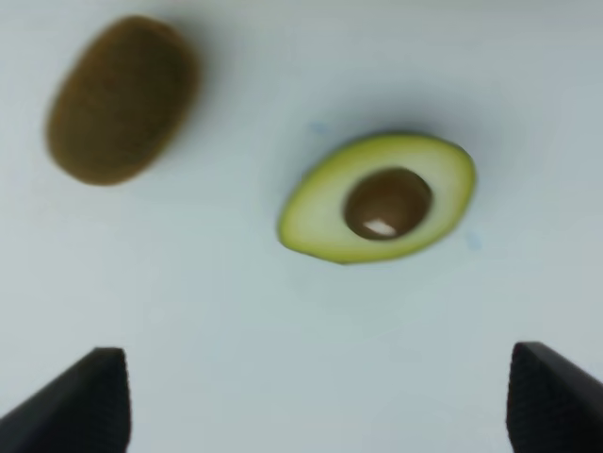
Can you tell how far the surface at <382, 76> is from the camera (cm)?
27.6 cm
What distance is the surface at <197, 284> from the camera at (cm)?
29.8 cm
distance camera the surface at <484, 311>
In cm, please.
30.2 cm
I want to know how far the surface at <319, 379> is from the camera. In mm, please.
311 mm
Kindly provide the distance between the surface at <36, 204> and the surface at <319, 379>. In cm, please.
17.3 cm
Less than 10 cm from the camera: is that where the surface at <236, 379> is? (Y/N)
N
